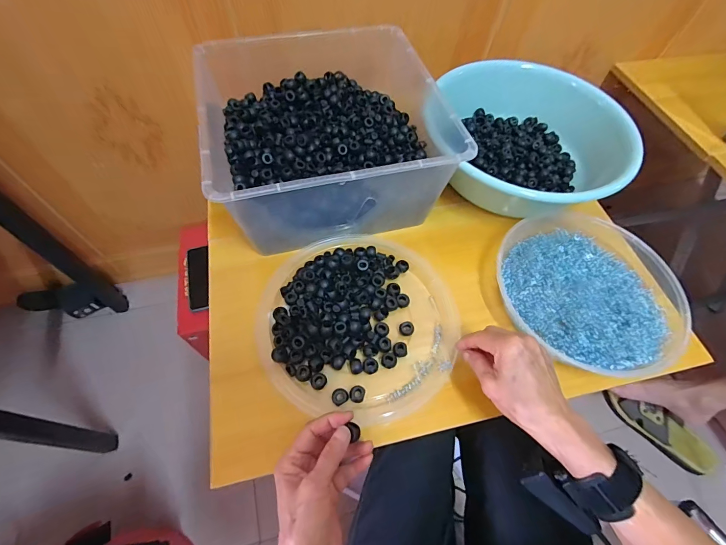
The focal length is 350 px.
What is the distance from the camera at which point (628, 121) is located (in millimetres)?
506

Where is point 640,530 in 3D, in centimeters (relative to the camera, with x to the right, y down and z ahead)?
(21.1, 19.6, 26.9)

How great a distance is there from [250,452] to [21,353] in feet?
2.982

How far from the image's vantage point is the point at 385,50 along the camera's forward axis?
56.6cm

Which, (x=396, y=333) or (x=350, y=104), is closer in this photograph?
(x=396, y=333)

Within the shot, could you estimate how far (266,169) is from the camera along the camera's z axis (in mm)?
472

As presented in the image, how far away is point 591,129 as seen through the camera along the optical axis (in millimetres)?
553

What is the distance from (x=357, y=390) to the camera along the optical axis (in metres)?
0.382

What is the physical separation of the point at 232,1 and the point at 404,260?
0.449 metres

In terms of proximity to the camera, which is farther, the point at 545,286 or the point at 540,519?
the point at 545,286

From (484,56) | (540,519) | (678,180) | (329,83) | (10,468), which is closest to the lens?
(540,519)

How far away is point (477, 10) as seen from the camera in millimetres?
602

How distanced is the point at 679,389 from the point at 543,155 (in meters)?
0.592

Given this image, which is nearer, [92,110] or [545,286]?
[545,286]

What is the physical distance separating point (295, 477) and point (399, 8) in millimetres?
674

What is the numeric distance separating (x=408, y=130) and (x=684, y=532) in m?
0.503

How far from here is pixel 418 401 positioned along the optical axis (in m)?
0.389

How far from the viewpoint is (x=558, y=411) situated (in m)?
0.306

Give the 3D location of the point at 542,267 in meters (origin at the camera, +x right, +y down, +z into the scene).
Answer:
(0.240, -0.007, 0.471)

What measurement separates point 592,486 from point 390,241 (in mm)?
330

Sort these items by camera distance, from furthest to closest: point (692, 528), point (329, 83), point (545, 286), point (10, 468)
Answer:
point (10, 468)
point (329, 83)
point (545, 286)
point (692, 528)

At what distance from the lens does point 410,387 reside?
393 millimetres

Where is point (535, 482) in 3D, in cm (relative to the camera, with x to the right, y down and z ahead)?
(16.1, 19.5, 32.9)
